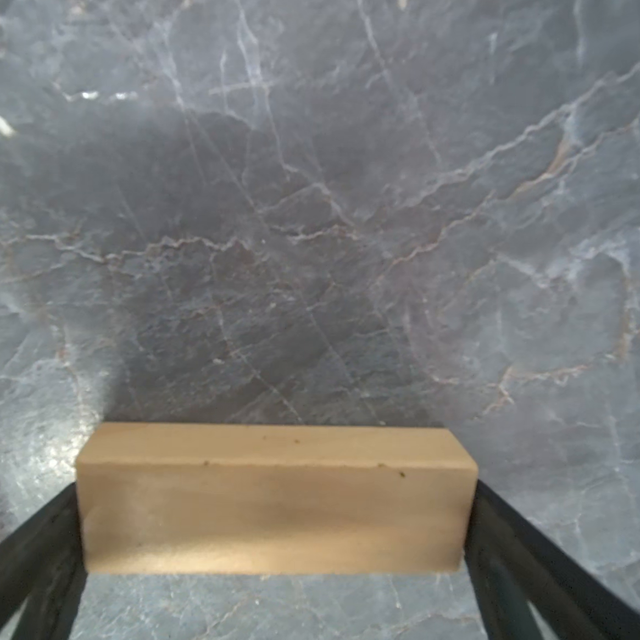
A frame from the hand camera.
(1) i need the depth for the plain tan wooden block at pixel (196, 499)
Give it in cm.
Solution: 8.1 cm.
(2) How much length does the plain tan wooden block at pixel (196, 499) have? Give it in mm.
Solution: Probably 88 mm.
